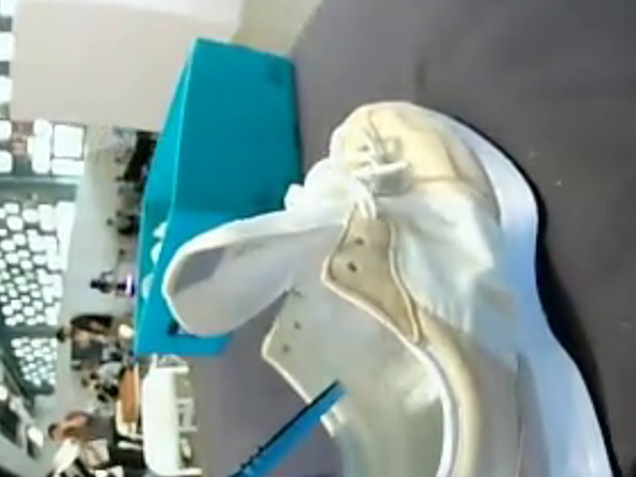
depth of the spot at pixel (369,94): 0.425 metres
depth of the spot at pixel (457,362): 0.157 metres
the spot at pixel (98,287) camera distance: 6.399 metres
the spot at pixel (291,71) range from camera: 0.635 metres
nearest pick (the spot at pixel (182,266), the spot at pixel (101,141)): the spot at pixel (182,266)
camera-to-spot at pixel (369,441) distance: 0.193 metres
